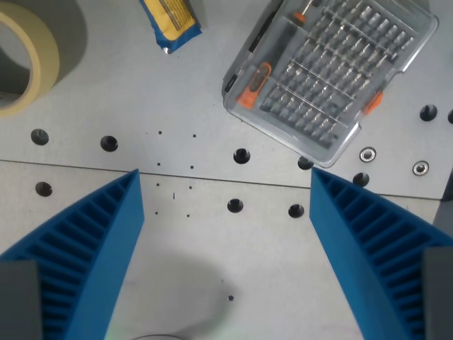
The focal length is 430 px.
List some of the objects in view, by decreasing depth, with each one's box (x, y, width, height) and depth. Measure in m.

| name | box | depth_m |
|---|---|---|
| screwdriver bit set case | [224, 0, 214, 167] | 0.403 |
| yellow masking tape roll | [0, 2, 59, 113] | 0.376 |
| yellow blue snack packet | [140, 0, 62, 54] | 0.376 |

